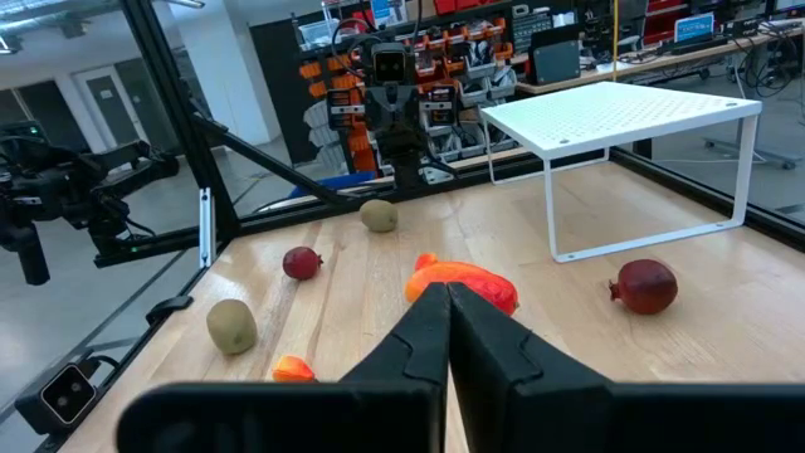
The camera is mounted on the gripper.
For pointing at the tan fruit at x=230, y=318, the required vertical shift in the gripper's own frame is down.
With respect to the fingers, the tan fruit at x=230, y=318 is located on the left.
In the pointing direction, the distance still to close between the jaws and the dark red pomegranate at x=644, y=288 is 0.211 metres.
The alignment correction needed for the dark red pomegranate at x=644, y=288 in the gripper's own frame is 0.195 metres to the right and 0.114 metres down.
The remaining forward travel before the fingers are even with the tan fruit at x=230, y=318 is 0.276 metres.
